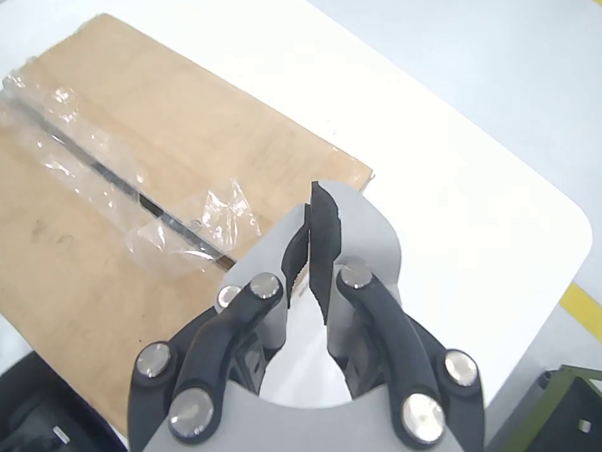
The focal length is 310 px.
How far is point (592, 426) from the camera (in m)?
0.729
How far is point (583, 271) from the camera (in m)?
0.989
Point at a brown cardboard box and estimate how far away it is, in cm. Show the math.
Pixel: (43, 251)
Edges: (6, 317), (230, 85)
Span in the image = sqrt((230 - 6)^2 + (317 - 85)^2) = 322 px
Real span ≈ 23.9 cm
Distance = focal length * real span / span in the image = 310 * 23.9 / 322 = 23.0 cm
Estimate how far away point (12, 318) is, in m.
0.202
